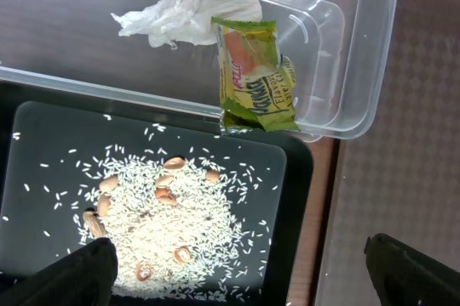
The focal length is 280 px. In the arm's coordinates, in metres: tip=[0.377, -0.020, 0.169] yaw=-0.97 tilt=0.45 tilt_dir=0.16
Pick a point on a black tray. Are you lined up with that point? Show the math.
Black tray: at (1, 110)
Spot straight below the gripper: (201, 179)
Error right in the image ≈ -0.161 m
Error up in the image ≈ 0.061 m
Image right, in the arm's axes = (cos(yaw), sin(yaw)) = (cos(-0.97), sin(-0.97)) = (0.565, -0.825)
Image up, in the arm's axes = (-sin(yaw), cos(yaw)) = (0.825, 0.565)
Move = error right · image right + error up · image up = -0.161 · (0.565, -0.825) + 0.061 · (0.825, 0.565) = (-0.041, 0.167) m
Goal = tip + move = (0.377, -0.020) + (-0.041, 0.167) = (0.336, 0.147) m
Length of the move = √((-0.041)² + 0.167²) = 0.172 m
Lined up (within 0.02 m)? 0.172 ≥ 0.02, so no
